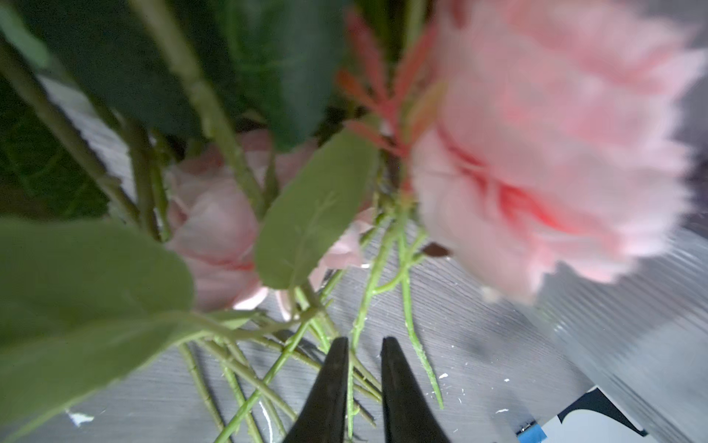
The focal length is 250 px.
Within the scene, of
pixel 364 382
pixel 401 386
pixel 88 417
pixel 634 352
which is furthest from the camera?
pixel 364 382

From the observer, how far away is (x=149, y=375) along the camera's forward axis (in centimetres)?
13.9

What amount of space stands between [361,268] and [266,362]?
0.089 m

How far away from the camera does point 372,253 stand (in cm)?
14.7

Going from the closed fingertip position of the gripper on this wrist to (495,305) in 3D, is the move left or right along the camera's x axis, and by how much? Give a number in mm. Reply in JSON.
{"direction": "right", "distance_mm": 121}

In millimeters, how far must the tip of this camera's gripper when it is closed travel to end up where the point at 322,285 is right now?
59

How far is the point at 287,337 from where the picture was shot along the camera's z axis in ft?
0.521

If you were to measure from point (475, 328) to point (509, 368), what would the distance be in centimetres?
14.3

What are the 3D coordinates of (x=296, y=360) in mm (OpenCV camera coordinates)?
(-47, 97, 173)

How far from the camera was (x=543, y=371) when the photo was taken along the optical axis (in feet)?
1.211

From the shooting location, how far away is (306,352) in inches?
6.75

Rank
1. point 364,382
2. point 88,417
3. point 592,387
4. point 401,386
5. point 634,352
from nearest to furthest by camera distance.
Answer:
point 401,386
point 634,352
point 88,417
point 364,382
point 592,387

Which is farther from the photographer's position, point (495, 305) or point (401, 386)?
point (495, 305)

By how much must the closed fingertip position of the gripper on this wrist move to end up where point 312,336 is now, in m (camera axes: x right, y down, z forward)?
(-0.033, 0.027, 0.071)

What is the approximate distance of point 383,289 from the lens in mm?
159

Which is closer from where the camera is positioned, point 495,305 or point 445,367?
point 495,305

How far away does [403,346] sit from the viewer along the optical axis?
0.688 ft

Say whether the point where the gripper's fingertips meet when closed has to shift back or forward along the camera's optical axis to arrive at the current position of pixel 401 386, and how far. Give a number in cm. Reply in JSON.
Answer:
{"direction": "back", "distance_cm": 2.6}

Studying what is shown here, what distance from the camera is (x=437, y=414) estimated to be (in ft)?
1.031

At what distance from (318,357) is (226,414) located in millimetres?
75

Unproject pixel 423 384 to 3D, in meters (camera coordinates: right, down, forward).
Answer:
(0.062, 0.168, 0.258)

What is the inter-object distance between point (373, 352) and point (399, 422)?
15.3cm

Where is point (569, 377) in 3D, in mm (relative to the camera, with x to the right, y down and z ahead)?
(364, 275, 438)

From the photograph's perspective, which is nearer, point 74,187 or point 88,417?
point 74,187

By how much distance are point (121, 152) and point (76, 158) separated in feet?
0.040

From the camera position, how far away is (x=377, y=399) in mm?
240
